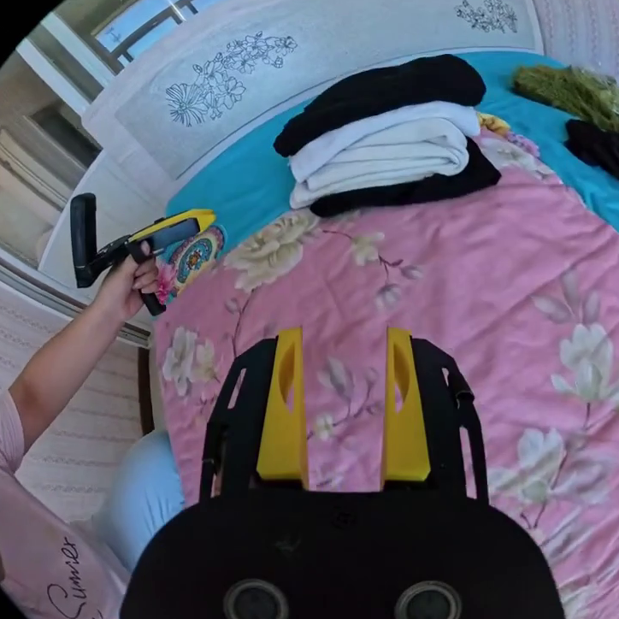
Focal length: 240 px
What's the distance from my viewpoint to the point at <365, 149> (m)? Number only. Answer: 0.303
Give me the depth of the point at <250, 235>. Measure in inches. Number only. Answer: 17.2
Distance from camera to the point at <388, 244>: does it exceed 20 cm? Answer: yes
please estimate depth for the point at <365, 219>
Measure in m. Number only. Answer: 0.332
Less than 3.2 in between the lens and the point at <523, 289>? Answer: no
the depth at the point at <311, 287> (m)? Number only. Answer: 0.327
